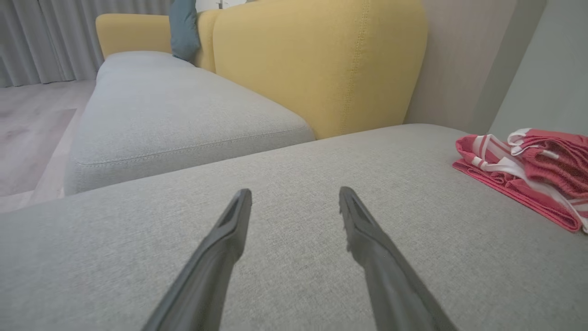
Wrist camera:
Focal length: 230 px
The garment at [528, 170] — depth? 26.9 centimetres
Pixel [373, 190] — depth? 26.2 centimetres
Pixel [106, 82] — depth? 83.1 centimetres
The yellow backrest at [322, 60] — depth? 59.9 centimetres
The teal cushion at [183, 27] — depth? 142.4 centimetres
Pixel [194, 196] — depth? 24.6 centimetres
